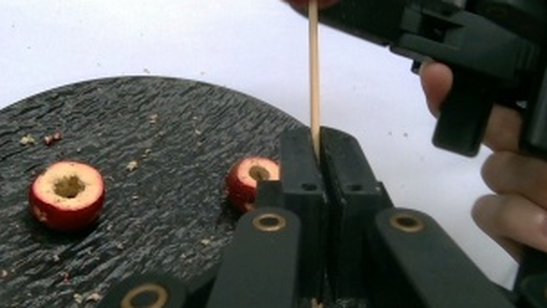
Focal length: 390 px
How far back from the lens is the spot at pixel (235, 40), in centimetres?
35.3

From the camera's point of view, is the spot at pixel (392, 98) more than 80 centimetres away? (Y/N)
N

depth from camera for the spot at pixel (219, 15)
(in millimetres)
380

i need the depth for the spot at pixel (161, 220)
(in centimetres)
18.9

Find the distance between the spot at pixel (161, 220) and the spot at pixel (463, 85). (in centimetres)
14.4

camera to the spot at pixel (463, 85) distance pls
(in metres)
0.143

